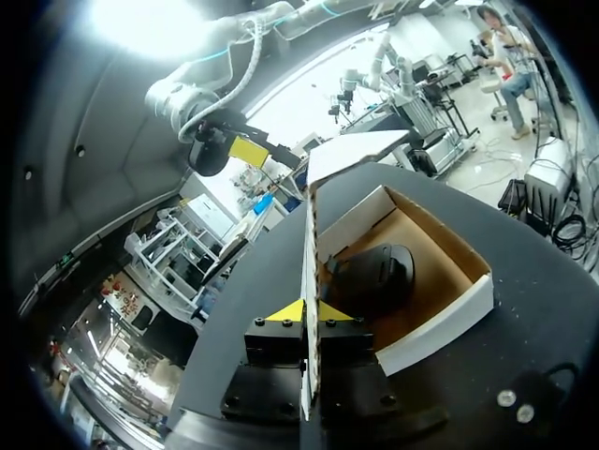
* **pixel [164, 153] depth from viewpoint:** 3106 mm.
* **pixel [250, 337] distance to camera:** 66 mm.
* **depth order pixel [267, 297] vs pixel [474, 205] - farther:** Pixel [267, 297].
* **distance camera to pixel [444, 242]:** 154 mm.
